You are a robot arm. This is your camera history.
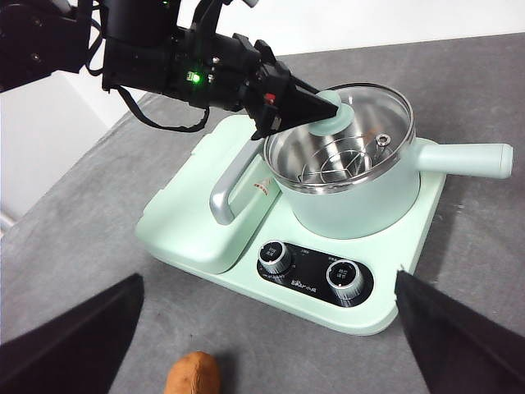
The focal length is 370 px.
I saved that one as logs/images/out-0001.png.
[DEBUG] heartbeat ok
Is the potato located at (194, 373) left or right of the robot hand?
left
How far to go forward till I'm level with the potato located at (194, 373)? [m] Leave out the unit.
0.178
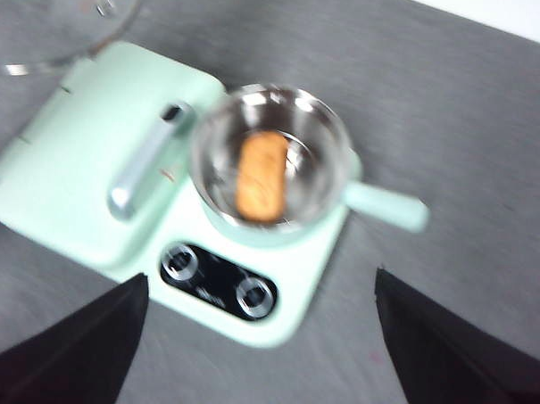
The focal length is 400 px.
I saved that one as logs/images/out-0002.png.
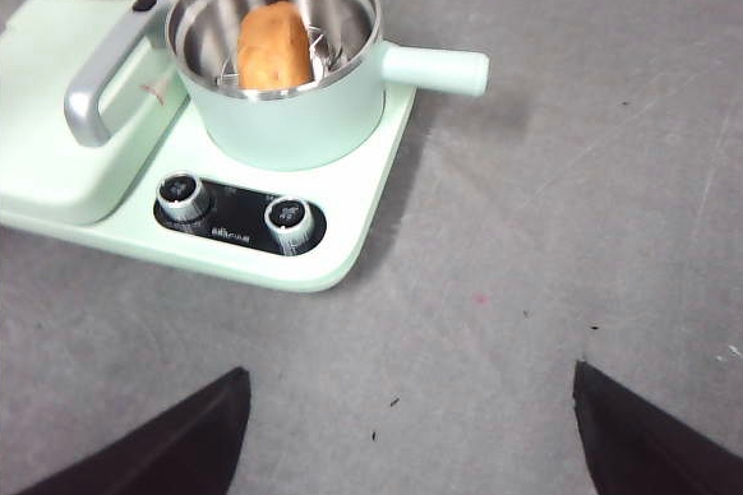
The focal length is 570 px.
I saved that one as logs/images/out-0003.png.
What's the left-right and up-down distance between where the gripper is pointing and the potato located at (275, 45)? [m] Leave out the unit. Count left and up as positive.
[0.097, 0.057]
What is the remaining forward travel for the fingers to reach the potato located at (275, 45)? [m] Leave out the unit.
0.334
